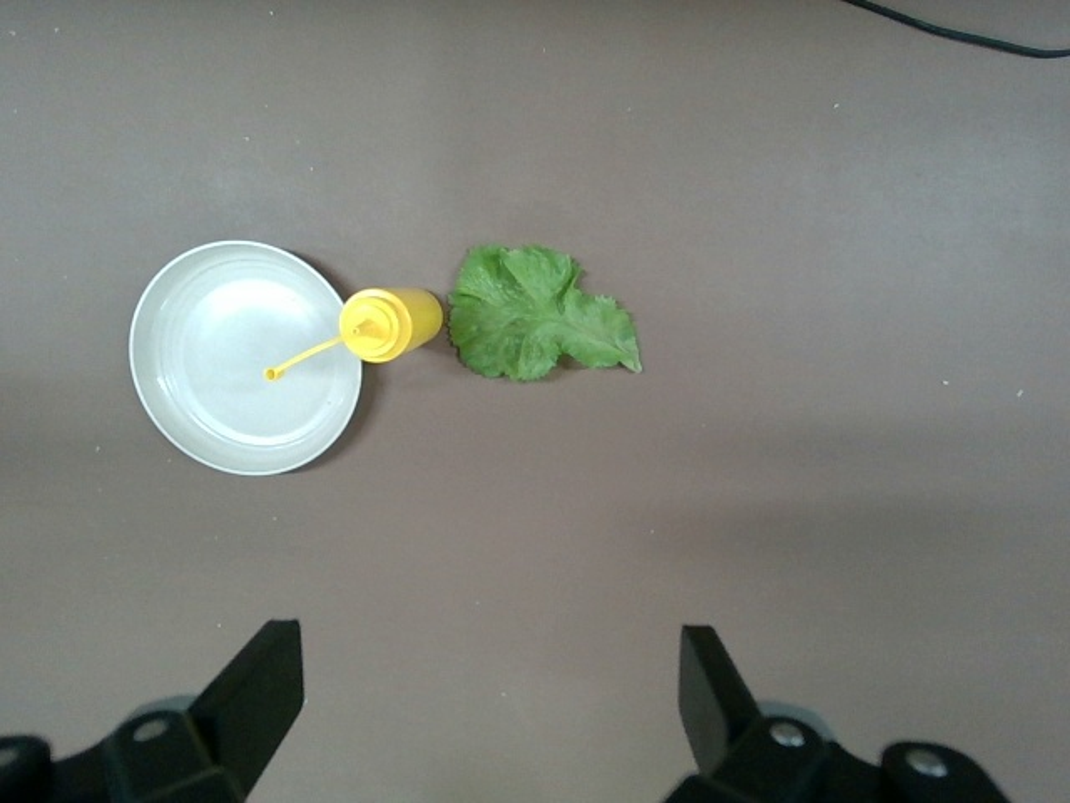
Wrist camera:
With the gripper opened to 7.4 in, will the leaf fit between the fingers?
yep

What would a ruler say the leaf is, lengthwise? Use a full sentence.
A ruler laid along the leaf would read about 5.9 in.

